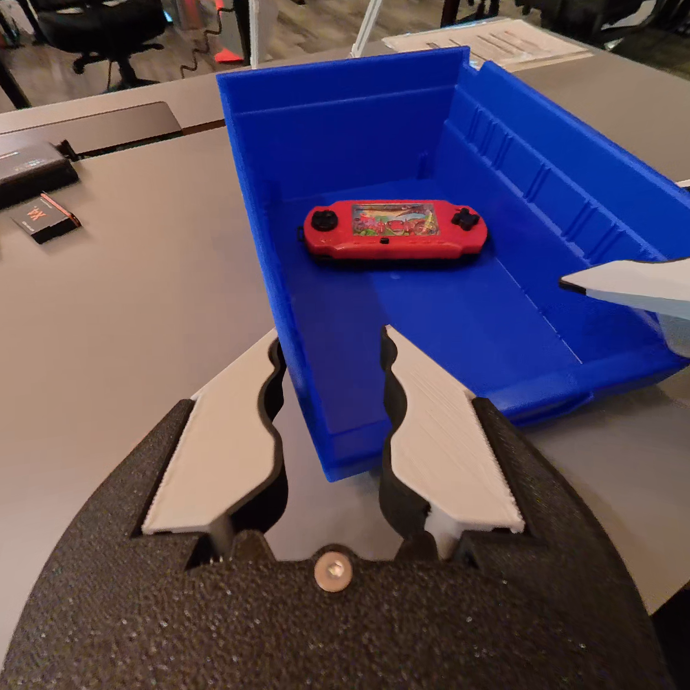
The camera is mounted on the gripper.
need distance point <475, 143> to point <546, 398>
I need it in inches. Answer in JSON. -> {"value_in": 9.6}
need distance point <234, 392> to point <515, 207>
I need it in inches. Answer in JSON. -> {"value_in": 10.5}
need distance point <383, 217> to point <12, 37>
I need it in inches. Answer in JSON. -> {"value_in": 170.1}
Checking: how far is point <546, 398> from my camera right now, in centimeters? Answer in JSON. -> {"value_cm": 16.0}
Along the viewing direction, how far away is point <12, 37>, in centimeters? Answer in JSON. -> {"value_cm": 269.9}
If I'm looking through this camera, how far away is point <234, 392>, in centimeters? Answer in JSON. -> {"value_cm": 9.4}
